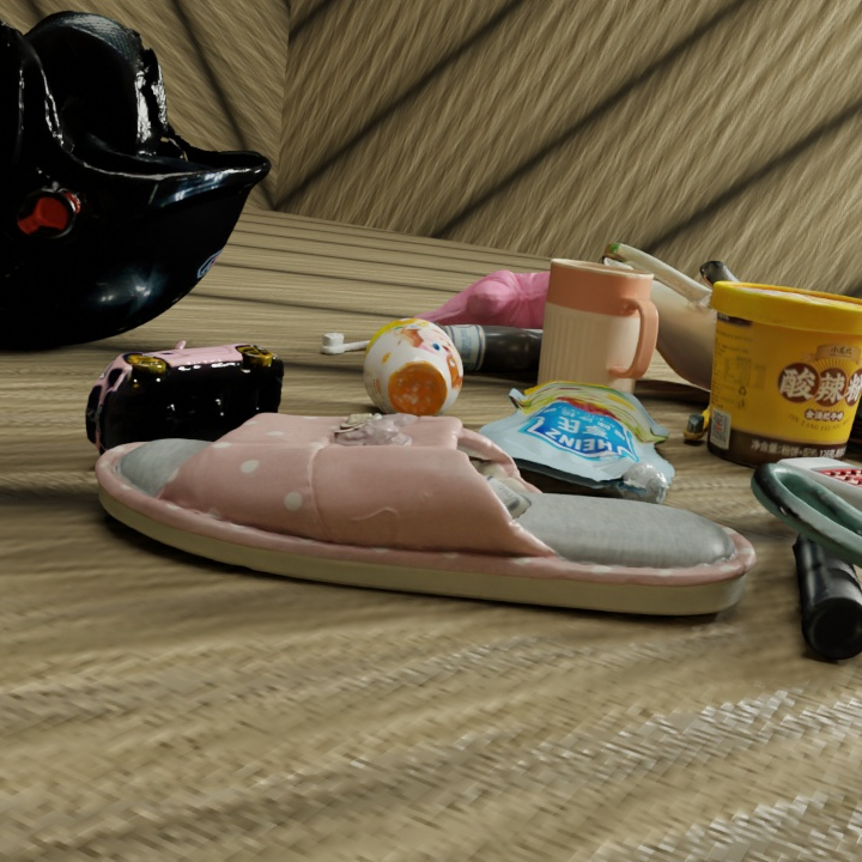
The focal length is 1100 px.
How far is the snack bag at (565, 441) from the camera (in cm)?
64.9
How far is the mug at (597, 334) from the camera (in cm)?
86.7
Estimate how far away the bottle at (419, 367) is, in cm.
69.7
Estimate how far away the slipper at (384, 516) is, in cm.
45.3
